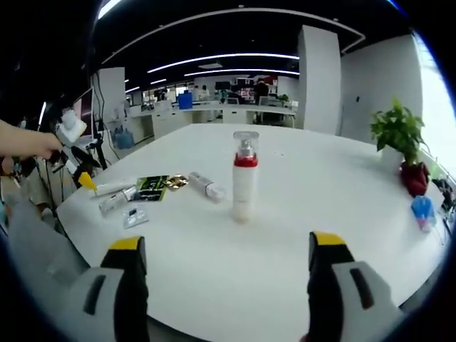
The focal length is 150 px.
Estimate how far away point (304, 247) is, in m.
0.211
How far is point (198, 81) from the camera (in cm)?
535.8
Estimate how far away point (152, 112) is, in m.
2.761
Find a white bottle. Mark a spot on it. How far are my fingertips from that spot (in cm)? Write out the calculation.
Where the fingertips would meet: at (238, 231), depth ~ 12.8 cm
White bottle: at (246, 158), depth ~ 22.7 cm
Ahead = object depth - fingertip depth = 22.7 - 12.8 = 9.9 cm
Right of the fingertips ~ 1.9 cm
Down from the fingertips ~ -7.3 cm
Total distance = sqrt(ahead**2 + right**2 + down**2) = sqrt(9.9**2 + 1.9**2 + (-7.3)**2) = 12.4 cm
